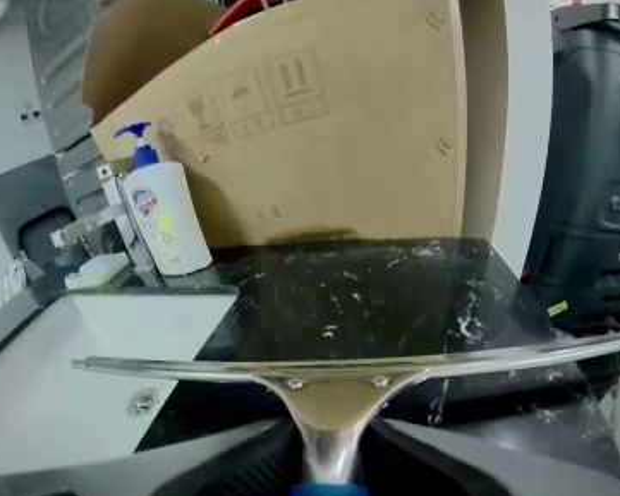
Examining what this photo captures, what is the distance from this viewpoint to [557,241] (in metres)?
0.547

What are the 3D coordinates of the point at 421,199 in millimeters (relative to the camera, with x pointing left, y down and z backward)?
(-134, -61, -299)

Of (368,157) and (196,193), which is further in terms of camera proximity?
(196,193)

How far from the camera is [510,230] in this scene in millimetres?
466

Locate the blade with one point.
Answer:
(349,366)

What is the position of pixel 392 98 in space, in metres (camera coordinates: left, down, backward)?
(-0.079, -0.153, -0.243)

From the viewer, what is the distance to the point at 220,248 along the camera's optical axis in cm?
40.7

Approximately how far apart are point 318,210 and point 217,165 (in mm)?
142

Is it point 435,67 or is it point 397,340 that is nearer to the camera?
point 397,340

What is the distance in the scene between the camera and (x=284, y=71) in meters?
0.247

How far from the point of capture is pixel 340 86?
0.246 meters

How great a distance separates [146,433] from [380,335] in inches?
7.33

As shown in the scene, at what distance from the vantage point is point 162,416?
14.7cm

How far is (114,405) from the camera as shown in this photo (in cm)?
16.2

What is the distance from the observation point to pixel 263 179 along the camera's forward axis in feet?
1.065

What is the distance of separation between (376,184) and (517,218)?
15.08 inches

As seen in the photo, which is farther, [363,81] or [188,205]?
[188,205]

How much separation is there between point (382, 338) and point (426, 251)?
15.5 centimetres
